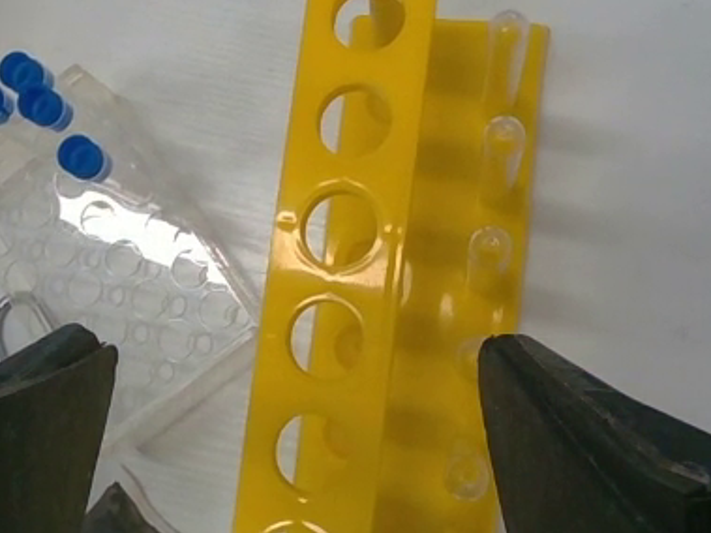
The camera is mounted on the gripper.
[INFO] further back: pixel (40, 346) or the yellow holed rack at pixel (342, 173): The yellow holed rack at pixel (342, 173)
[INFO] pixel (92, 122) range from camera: 341 mm
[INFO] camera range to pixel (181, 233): 330 mm
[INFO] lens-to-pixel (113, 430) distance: 323 mm
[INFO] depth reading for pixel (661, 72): 316 mm
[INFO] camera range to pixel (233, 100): 336 mm
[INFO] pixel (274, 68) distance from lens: 336 mm
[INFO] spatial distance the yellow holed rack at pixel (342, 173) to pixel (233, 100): 123 mm
